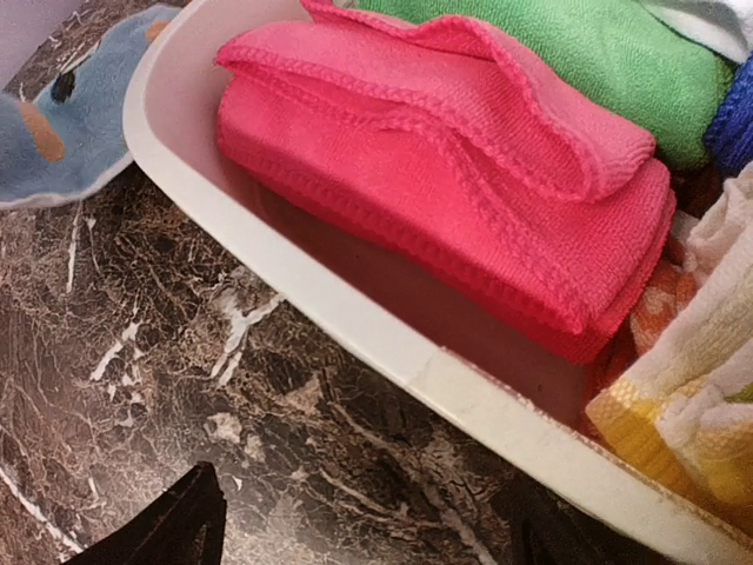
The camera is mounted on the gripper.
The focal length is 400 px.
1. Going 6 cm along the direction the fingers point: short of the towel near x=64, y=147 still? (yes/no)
Yes
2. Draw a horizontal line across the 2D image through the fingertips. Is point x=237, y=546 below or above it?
Below
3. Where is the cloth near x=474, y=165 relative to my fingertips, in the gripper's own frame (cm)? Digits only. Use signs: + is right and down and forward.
[2.5, -7.3, 3.1]
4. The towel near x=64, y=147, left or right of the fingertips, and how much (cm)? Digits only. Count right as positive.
-17.8
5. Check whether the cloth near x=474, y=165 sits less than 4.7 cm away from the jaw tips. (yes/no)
No
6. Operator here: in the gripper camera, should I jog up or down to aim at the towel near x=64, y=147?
up
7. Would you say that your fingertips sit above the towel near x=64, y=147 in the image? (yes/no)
No
